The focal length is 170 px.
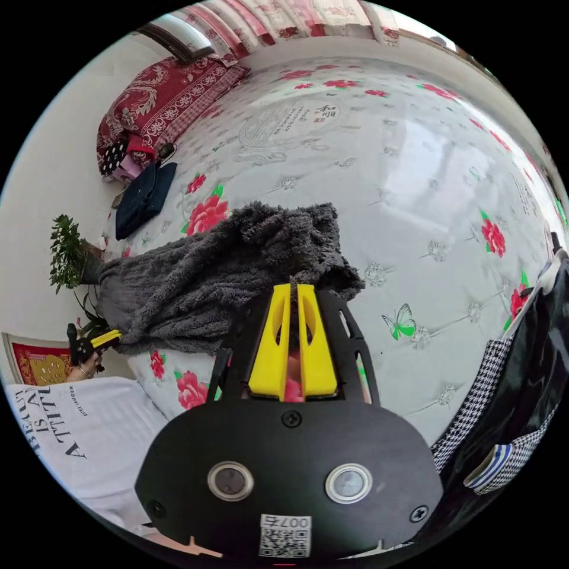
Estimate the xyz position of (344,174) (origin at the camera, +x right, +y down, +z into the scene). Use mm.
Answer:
(115, -236, 275)

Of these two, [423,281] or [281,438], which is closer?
[281,438]

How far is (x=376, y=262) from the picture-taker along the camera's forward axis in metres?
0.24

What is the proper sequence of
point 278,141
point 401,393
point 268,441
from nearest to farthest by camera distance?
point 268,441
point 401,393
point 278,141

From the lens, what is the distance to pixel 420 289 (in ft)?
0.69

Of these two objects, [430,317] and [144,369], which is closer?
[430,317]

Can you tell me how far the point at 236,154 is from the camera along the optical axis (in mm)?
391

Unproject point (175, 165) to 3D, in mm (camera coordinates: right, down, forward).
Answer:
(-466, -534, 484)

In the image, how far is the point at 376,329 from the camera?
22.5 centimetres

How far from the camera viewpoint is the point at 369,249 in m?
0.24

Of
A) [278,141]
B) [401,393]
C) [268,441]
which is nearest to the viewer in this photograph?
[268,441]

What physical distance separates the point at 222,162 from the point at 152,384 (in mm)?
728

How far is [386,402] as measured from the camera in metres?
0.20

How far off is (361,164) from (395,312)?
11.73 inches

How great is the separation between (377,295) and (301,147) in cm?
38.6

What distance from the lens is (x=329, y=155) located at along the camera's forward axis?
0.957ft

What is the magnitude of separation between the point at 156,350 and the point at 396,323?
1.898 feet

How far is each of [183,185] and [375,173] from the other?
0.60 metres

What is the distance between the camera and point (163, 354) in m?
0.37

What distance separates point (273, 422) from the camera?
0.145ft

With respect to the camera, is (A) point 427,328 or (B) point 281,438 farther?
(A) point 427,328

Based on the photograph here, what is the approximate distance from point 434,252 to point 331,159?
11.07 inches

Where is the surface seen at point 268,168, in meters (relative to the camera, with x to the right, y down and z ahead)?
(-0.043, -0.300, 0.338)
